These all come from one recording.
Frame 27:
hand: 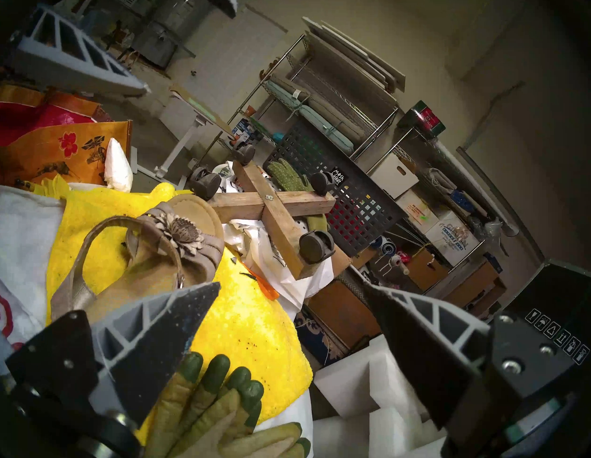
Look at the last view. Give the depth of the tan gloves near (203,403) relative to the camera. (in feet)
Approx. 0.5 ft

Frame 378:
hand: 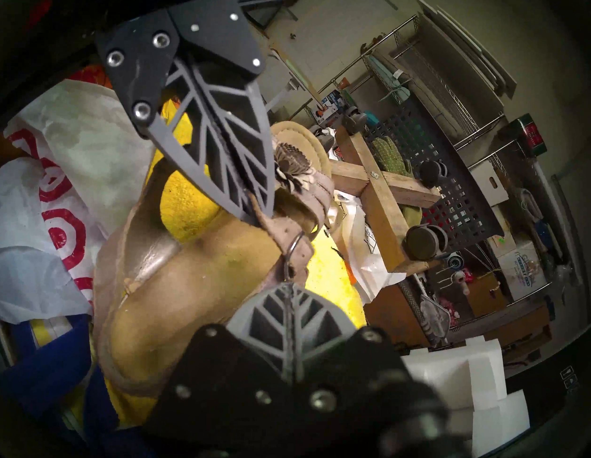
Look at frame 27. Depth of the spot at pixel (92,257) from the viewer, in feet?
Approx. 0.6 ft

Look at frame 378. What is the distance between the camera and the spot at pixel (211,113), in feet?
Approx. 0.3 ft

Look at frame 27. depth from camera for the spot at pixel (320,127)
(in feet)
Approx. 7.0 ft

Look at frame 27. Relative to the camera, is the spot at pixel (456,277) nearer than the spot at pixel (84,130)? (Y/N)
N

